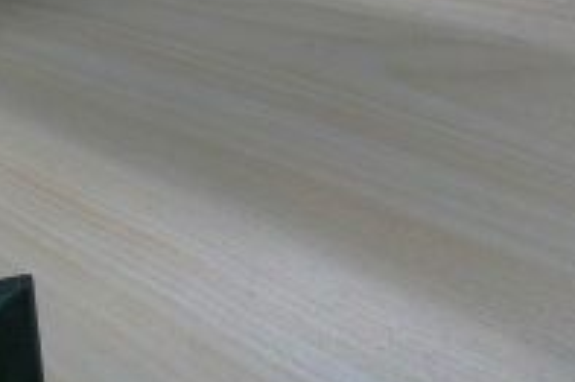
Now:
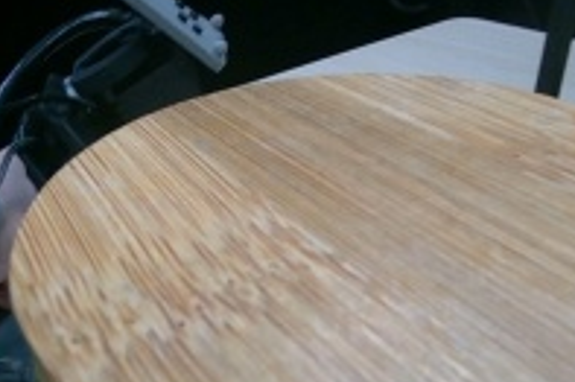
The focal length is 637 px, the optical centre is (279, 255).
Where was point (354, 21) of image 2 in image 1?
out of view
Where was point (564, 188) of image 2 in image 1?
out of view
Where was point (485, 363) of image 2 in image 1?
out of view
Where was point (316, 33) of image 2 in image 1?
out of view
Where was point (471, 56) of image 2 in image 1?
out of view
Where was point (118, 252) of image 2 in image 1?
out of view
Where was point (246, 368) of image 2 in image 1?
out of view
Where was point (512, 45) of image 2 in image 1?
out of view
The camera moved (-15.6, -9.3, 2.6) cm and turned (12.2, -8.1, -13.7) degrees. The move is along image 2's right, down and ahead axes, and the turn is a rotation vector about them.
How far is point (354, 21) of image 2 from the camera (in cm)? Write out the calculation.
Match in image 1: out of view, so can't triangulate
Depth ≈ 162.3 cm
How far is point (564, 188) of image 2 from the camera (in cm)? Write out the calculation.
Match in image 1: out of view, so can't triangulate
Depth ≈ 8.7 cm
